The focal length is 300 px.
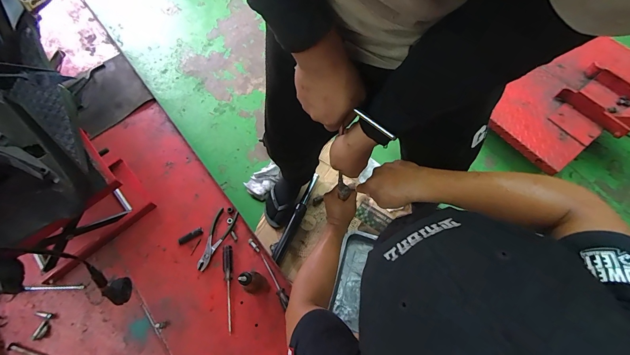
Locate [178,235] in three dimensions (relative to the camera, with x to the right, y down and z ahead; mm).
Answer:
(-429, 183, 947)

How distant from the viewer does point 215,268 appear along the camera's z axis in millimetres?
909

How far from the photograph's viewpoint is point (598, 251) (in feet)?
1.26

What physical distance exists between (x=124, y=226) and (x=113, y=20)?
120.4 cm

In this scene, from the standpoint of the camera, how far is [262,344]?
32.84 inches

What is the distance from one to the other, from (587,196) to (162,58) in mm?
1660

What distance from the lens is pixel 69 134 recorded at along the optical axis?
74.8 cm

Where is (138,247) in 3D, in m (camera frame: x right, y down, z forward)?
(-0.549, 0.217, 0.937)

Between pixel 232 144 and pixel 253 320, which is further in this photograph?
pixel 232 144

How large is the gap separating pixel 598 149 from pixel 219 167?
1614 millimetres

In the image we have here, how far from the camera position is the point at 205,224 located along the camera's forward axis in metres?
0.96

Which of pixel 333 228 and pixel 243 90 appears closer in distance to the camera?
pixel 333 228

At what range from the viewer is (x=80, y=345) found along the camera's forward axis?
84.3cm

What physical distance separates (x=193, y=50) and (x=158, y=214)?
910 millimetres

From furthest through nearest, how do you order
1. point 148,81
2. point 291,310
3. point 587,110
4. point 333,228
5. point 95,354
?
point 148,81, point 587,110, point 95,354, point 333,228, point 291,310

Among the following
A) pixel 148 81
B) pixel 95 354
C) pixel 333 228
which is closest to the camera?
pixel 333 228

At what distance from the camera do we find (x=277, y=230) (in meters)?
1.09

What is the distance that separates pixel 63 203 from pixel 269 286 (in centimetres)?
55.6

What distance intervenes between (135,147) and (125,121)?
5.10 inches

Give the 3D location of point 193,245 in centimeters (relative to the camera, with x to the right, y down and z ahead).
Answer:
(-37.8, 21.0, 93.8)

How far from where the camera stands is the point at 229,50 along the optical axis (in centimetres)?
147.5

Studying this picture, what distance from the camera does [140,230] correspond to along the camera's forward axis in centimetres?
96.3
